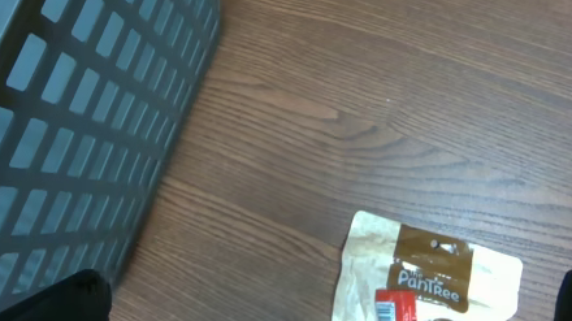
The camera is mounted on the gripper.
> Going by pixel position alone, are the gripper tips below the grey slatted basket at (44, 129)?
Yes.
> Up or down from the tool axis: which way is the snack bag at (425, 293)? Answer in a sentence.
It's down.
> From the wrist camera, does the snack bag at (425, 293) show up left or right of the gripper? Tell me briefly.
Right for the snack bag.
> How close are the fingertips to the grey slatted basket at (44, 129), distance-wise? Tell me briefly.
Approximately 192 mm.
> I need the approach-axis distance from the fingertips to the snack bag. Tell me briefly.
194 mm from the fingertips.
